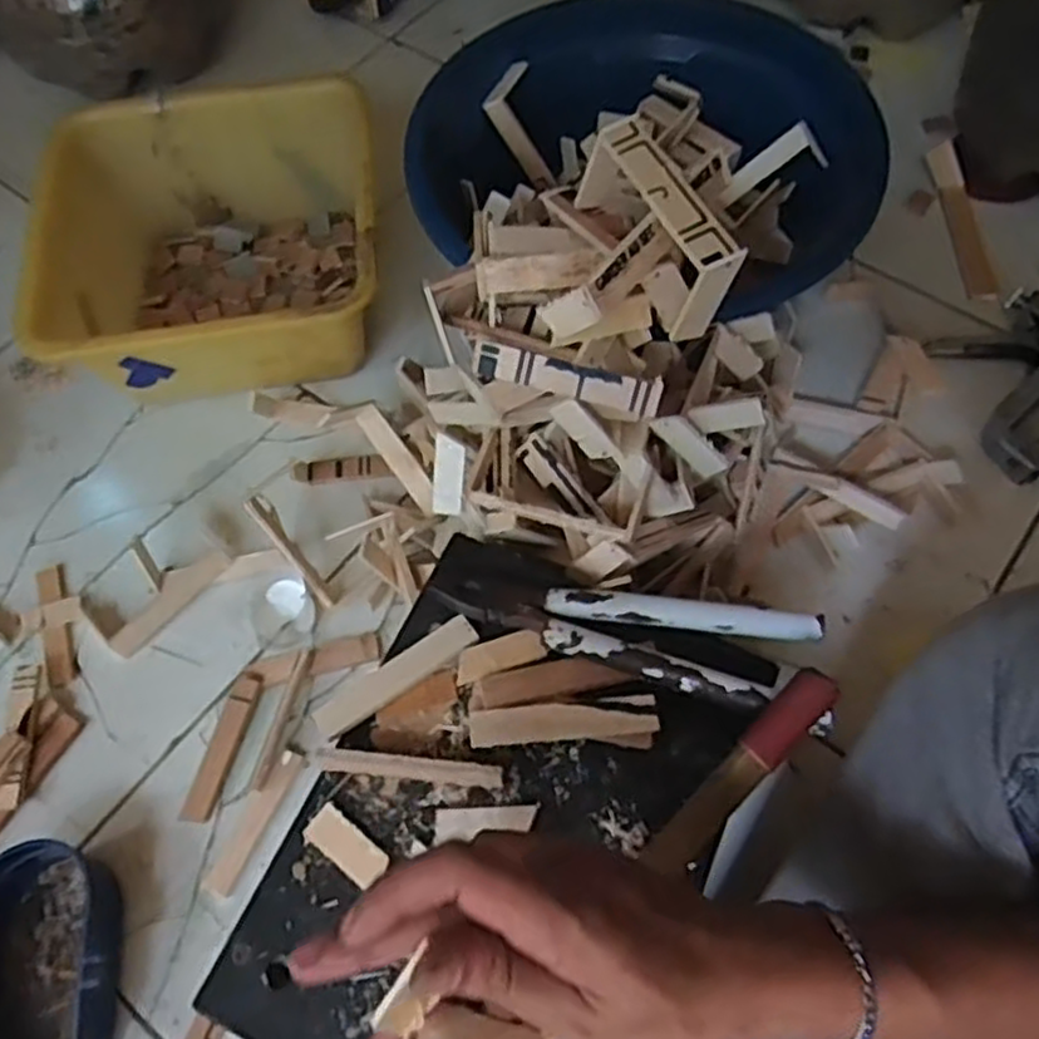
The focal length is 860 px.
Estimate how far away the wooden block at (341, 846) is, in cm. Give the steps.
Edges: (313, 816), (379, 877)
Real size ≈ 4.6 cm
Apparent size = sqrt((379 - 313)^2 + (877 - 816)^2) = 90 px
Depth = focal length * real size / apparent size = 860 * 4.6 / 90 = 44.0 cm
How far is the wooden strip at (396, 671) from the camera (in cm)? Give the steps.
Edges: (316, 729), (472, 625)
Real size ≈ 10.3 cm
Apparent size = sqrt((472 - 316)^2 + (729 - 625)^2) = 187 px
Depth = focal length * real size / apparent size = 860 * 10.3 / 187 = 47.4 cm
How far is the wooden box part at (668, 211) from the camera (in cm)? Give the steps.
Edges: (599, 131), (717, 312)
Real size ≈ 10.5 cm
Apparent size = sqrt((717 - 599)^2 + (312 - 131)^2) = 216 px
Depth = focal length * real size / apparent size = 860 * 10.5 / 216 = 41.8 cm
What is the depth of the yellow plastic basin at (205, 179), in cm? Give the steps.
Edges: (24, 238), (374, 238)
Real size ≈ 29.9 cm
Apparent size = 374 - 24 = 350 px
Depth = focal length * real size / apparent size = 860 * 29.9 / 350 = 73.5 cm
